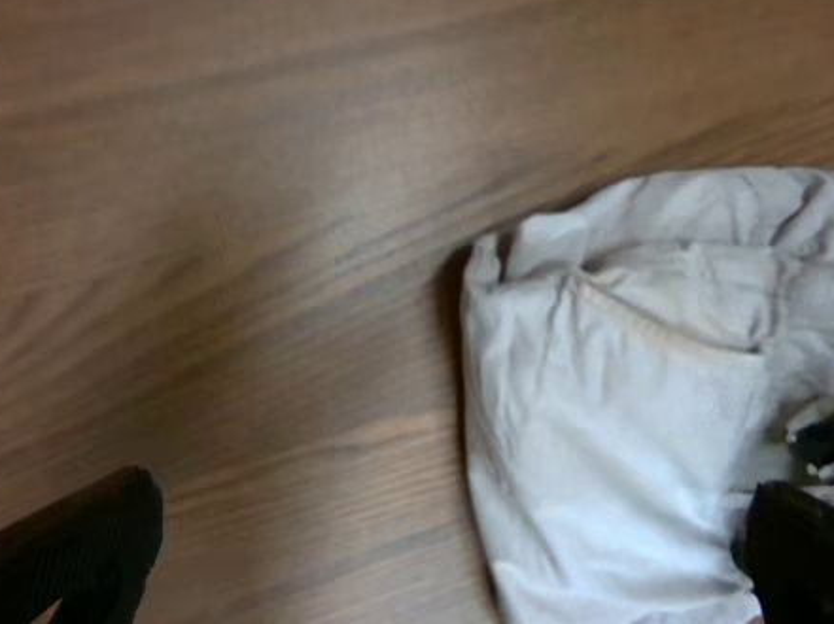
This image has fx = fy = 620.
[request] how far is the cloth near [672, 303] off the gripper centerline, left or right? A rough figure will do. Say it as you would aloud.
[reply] right: twelve centimetres
